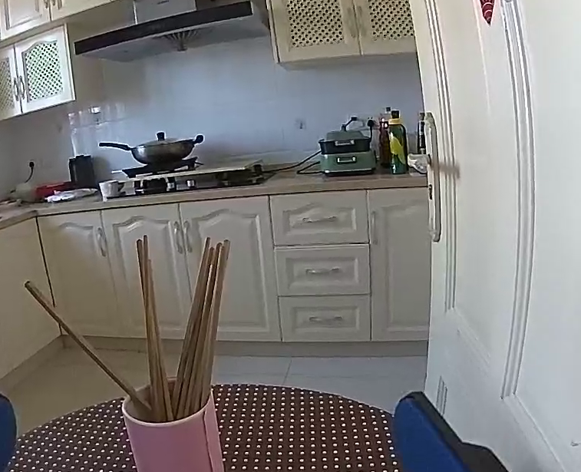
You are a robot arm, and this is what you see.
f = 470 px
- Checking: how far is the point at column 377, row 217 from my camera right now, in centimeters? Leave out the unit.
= 187.0
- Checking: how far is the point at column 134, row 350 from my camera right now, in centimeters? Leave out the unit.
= 218.3
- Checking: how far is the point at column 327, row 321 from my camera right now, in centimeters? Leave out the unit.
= 201.8
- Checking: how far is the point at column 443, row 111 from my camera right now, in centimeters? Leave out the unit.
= 79.9
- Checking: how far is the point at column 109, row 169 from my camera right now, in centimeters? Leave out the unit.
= 253.1
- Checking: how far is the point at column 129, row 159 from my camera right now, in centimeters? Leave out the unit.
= 248.7
